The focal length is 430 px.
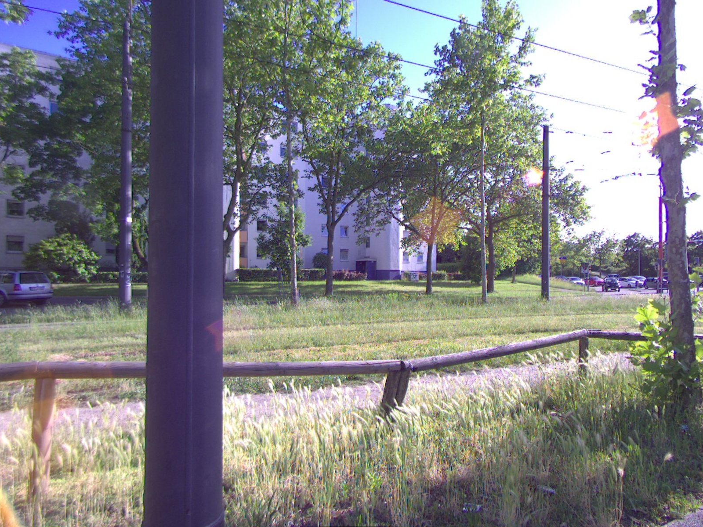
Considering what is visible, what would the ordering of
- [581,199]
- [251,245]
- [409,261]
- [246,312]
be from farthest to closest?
[409,261] → [251,245] → [581,199] → [246,312]

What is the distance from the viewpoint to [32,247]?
32534 millimetres

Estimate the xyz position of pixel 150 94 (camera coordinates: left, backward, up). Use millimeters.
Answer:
(844, -1835, 683)

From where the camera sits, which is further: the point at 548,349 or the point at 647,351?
the point at 548,349

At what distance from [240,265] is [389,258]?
18673mm

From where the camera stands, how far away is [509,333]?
9336 millimetres

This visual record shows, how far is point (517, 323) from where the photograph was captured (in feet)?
36.1

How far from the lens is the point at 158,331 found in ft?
30.5

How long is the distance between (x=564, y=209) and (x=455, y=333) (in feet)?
89.0

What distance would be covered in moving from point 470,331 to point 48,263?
34308 millimetres

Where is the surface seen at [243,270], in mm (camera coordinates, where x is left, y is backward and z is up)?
(10127, -40712, -626)

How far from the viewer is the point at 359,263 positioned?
2141 inches

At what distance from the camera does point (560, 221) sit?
1297 inches

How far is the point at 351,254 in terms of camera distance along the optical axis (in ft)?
176

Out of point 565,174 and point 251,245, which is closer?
point 565,174

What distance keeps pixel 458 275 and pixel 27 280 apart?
48.2 meters

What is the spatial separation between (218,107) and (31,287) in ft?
66.9

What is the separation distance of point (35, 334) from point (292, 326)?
17.1ft

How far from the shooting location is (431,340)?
8.47 meters

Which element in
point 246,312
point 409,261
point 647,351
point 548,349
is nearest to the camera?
point 647,351

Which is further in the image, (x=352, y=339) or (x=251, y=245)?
(x=251, y=245)

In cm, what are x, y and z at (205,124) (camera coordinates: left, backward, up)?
(64, -191, 58)

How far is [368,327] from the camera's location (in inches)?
376
